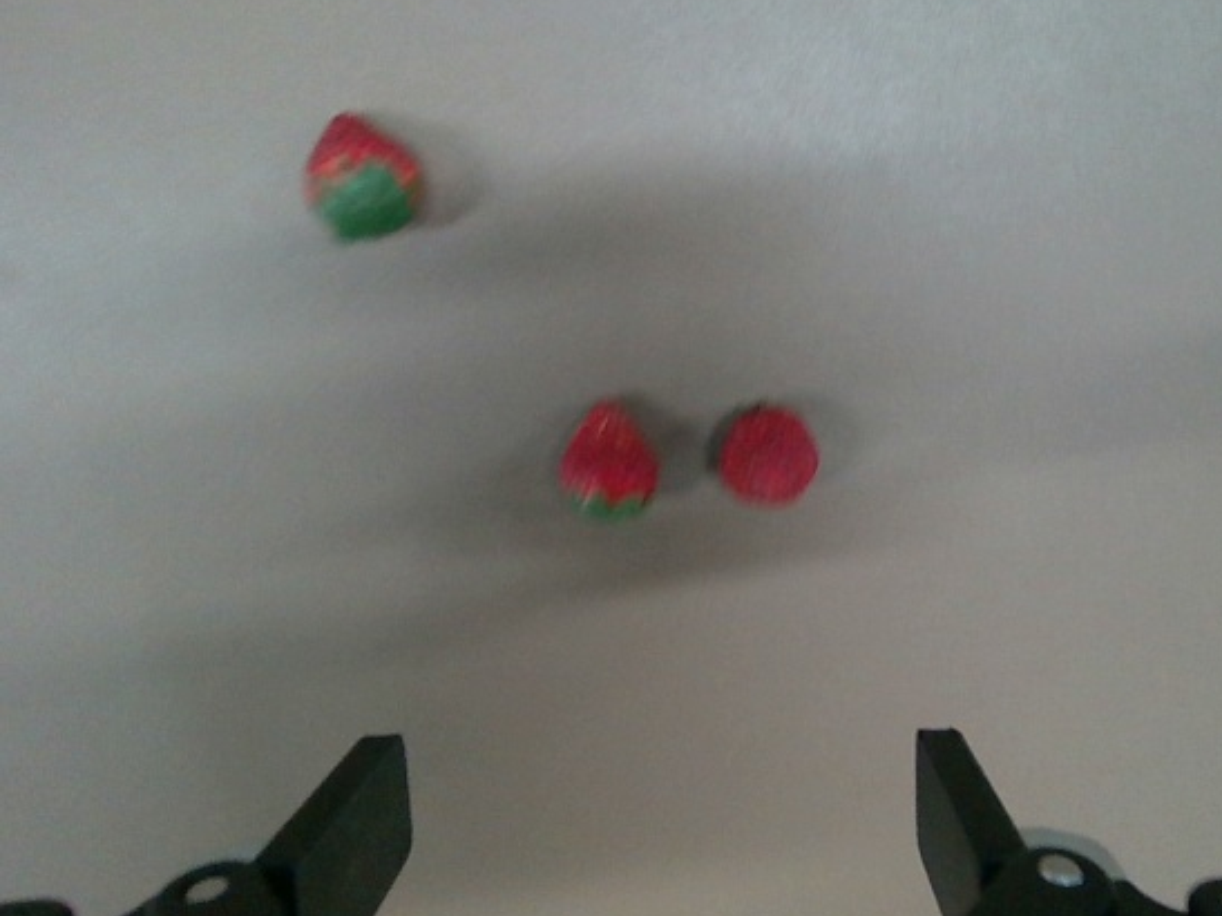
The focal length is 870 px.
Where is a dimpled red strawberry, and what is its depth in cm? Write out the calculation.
Location: (365, 177)
Opposite edges: (332, 227), (393, 139)
Apparent size = √((393 - 332)² + (227 - 139)²) = 107 px
Physical size ≈ 3.2 cm
Distance = focal length · physical size / apparent size = 870 · 3.2 / 107 = 26.0 cm
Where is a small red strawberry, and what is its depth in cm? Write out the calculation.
Location: (608, 463)
Opposite edges: (579, 429), (643, 510)
Apparent size = √((643 - 579)² + (510 - 429)²) = 103 px
Physical size ≈ 3.3 cm
Distance = focal length · physical size / apparent size = 870 · 3.3 / 103 = 27.9 cm
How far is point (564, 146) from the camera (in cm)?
26.6
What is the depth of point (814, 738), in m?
0.330
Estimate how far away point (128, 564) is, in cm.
30.9
